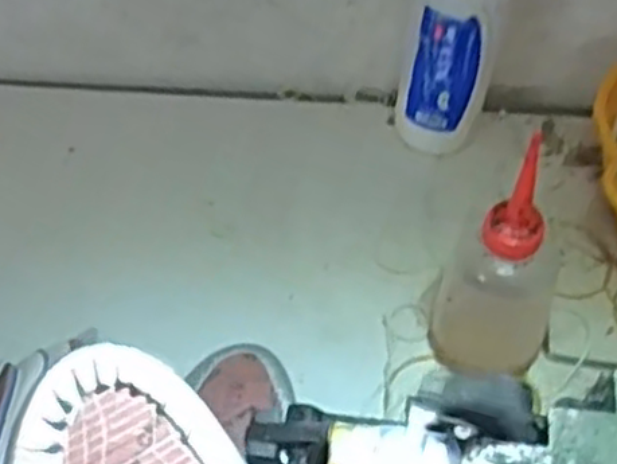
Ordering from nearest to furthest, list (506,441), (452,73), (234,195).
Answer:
1. (506,441)
2. (452,73)
3. (234,195)

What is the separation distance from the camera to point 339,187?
617 millimetres

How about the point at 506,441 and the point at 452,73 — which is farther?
the point at 452,73

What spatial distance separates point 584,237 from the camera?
1.944 feet

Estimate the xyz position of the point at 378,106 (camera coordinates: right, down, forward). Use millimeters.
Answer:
(49, -87, 650)

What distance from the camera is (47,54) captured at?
0.648 metres

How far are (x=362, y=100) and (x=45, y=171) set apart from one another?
223 millimetres

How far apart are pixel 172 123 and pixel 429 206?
0.620ft

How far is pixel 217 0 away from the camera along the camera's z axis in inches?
23.58

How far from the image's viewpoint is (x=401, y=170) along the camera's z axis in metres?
0.620

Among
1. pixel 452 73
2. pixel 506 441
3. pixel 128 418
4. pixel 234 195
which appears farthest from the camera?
pixel 234 195

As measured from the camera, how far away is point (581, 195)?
60.9cm

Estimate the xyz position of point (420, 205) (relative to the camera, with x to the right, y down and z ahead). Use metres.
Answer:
(0.073, -0.017, 0.606)

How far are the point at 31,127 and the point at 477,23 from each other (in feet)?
1.014

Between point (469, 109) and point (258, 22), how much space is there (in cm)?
15.0

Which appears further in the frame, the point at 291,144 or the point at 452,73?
the point at 291,144

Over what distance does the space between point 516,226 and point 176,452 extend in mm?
263

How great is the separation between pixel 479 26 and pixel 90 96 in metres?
0.278

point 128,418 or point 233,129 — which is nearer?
point 128,418

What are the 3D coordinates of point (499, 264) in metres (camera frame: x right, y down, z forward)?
(0.098, 0.017, 0.476)

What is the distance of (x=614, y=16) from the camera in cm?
58.5

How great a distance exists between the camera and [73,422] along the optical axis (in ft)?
0.751

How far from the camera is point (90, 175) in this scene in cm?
62.0
